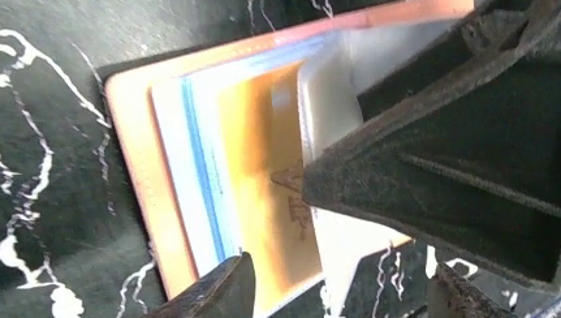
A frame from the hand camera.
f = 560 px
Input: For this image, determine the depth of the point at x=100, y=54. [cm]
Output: That's 17.4 centimeters.
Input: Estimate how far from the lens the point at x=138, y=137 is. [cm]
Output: The depth is 18.3 centimeters.
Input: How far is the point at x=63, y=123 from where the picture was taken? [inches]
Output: It's about 6.8 inches away.
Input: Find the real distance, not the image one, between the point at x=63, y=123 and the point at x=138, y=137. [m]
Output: It's about 0.022 meters.
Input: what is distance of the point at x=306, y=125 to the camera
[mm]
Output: Around 171 millimeters.
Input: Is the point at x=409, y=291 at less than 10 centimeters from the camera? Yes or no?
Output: no
